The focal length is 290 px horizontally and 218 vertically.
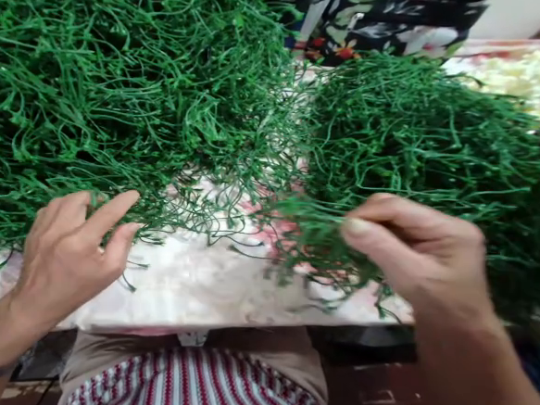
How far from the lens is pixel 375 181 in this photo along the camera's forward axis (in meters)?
0.328

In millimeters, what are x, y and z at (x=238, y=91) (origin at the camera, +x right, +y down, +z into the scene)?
(-38, -161, 318)

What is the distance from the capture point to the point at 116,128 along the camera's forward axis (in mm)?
296

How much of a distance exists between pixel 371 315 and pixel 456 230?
176 mm

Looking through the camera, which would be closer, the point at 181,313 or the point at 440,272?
the point at 440,272

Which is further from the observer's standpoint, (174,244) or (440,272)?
(174,244)

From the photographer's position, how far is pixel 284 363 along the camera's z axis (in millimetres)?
439

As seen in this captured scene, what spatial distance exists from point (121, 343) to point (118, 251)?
31.4cm

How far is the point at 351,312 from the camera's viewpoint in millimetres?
323

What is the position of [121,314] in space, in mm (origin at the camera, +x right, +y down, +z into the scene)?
(-142, 143, 257)

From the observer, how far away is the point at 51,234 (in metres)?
0.179

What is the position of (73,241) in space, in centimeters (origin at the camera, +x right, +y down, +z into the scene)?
(-13.7, 3.7, 17.7)

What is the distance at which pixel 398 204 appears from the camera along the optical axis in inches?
8.07

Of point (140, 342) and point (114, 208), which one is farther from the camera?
point (140, 342)

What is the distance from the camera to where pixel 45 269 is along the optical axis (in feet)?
0.568

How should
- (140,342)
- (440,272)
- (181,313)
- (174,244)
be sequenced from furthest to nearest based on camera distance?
(140,342) > (174,244) > (181,313) > (440,272)

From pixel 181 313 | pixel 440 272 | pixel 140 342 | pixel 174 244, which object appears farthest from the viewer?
pixel 140 342

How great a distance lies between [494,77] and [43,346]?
4.581 feet

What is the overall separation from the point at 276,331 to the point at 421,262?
13.81 inches

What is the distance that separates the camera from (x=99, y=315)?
25.1cm

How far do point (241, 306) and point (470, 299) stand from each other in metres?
0.179

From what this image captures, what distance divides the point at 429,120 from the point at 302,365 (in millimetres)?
443

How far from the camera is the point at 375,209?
20.6cm
